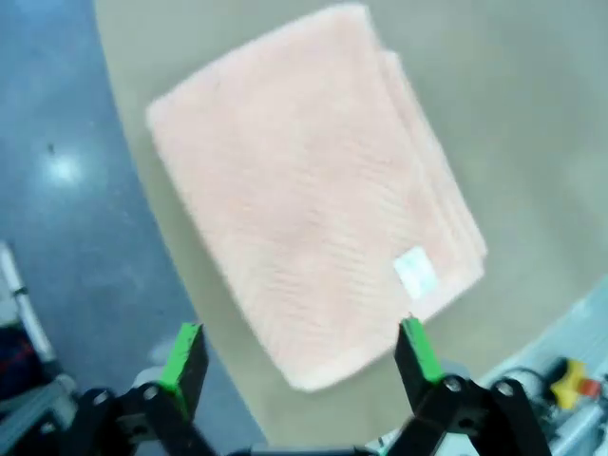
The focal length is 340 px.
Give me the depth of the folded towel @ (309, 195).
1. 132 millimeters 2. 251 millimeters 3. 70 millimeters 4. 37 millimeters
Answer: 2
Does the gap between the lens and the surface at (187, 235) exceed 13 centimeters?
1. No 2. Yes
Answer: 2
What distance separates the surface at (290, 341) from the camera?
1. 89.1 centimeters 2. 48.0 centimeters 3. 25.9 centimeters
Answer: 3
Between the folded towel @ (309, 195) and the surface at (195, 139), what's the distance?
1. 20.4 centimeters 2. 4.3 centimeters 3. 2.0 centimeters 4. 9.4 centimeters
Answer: 4
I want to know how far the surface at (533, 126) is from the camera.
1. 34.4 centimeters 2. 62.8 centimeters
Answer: 1
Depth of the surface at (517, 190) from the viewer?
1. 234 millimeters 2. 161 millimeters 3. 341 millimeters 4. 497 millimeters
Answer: 3
